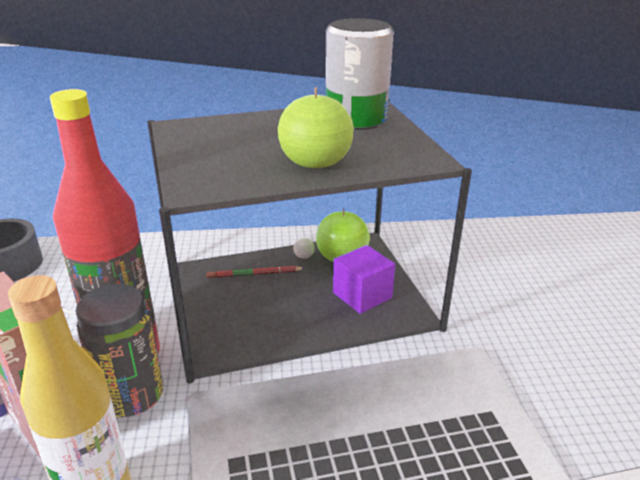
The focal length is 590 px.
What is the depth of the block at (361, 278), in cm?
76.0
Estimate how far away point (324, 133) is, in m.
0.558
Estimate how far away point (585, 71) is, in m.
3.550
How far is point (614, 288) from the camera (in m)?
0.789
